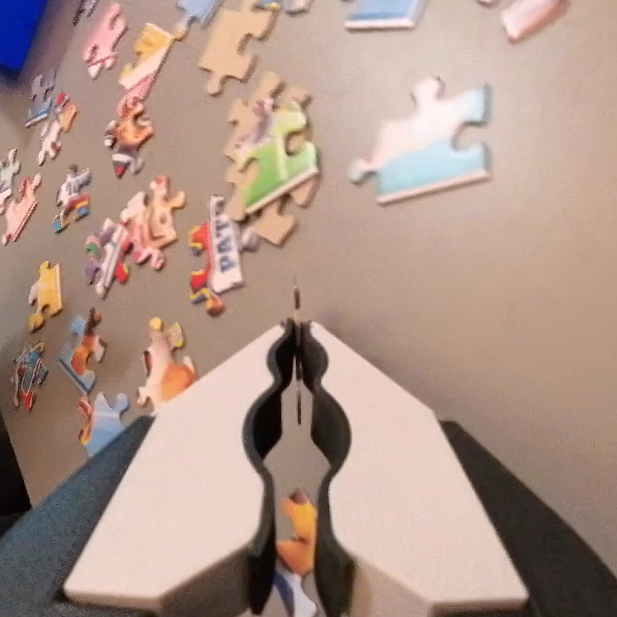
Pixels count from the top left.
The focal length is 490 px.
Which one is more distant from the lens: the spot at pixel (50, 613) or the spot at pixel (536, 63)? the spot at pixel (536, 63)
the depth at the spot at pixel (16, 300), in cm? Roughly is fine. 35 cm
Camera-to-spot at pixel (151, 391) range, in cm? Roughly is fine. 24 cm
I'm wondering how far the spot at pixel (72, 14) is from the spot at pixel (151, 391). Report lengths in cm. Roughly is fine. 31 cm
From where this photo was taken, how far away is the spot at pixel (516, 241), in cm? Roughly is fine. 15 cm
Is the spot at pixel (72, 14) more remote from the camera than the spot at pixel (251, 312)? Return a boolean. true
